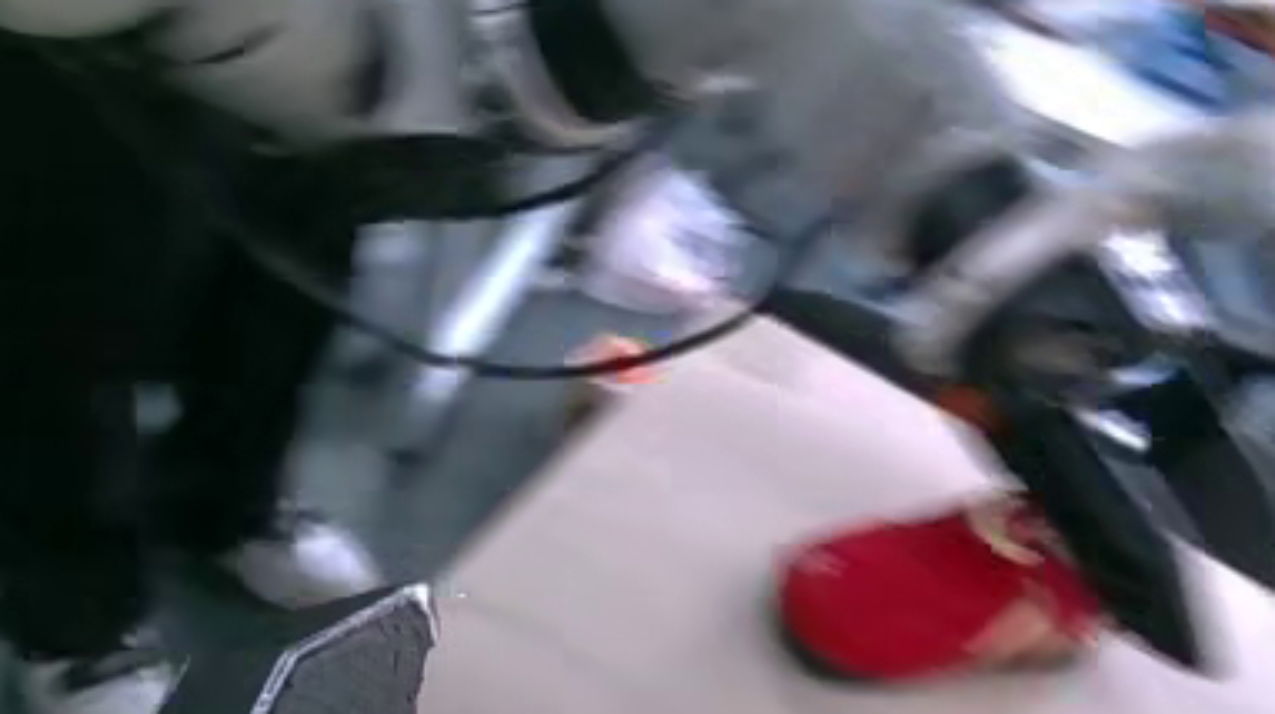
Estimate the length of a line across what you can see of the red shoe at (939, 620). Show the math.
Actual span ~ 6.3 cm
Opposite edges: (929, 523), (946, 675)
Span in the image = sqrt((946 - 929)**2 + (675 - 523)**2) = 153 px
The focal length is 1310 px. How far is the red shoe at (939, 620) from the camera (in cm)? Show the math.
Distance = focal length * actual span / span in the image = 1310 * 6.3 / 153 = 53.9 cm
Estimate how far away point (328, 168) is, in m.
0.394
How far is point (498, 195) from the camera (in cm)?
41.6
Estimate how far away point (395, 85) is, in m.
0.380
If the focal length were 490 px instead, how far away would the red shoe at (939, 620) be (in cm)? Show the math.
Distance = focal length * actual span / span in the image = 490 * 6.3 / 153 = 20.2 cm
